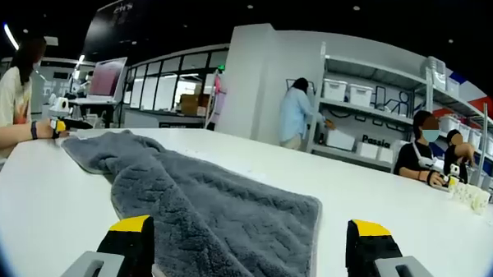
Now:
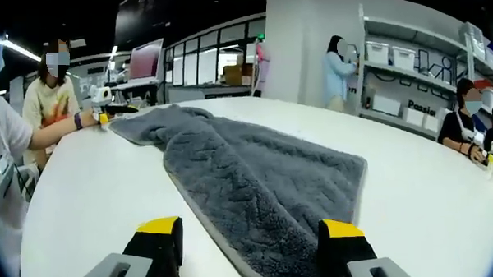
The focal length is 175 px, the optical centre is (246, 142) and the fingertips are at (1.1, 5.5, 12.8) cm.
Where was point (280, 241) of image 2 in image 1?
out of view
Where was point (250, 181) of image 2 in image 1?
[200, 230]
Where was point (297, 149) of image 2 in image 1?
[248, 191]
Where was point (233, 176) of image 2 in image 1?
[182, 222]
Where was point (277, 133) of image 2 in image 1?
[228, 173]
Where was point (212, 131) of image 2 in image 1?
[161, 169]
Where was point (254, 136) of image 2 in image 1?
[204, 175]
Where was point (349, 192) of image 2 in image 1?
[304, 237]
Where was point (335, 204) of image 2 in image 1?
[290, 251]
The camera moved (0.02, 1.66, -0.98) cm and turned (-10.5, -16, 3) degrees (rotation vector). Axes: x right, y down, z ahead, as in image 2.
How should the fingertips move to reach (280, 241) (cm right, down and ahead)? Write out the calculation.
In image 1: out of view, so can't triangulate
Depth by eye ≈ 12.4 cm
Right of the camera ≈ 2.7 cm
Down from the camera ≈ 8.0 cm
Offset = (right, down, depth) - fingertips = (2.7, 8.0, 12.4) - (1.1, 5.5, 12.8) = (1.6, 2.5, -0.4) cm
Between the fingers? no
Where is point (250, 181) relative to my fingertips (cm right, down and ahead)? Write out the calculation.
In image 1: (200, 230)
Lens distortion: too large to triangulate
Depth by eye ≈ 18.5 cm
Right of the camera = (x - centre x) * depth / focal length = (250 - 246) * 18.5 / 175 = 0.4 cm
Down from the camera = (y - centre y) * depth / focal length = (181 - 142) * 18.5 / 175 = 4.1 cm
Offset = (right, down, depth) - fingertips = (0.4, 4.1, 18.5) - (1.1, 5.5, 12.8) = (-0.7, -1.4, 5.7) cm
Between the fingers? no
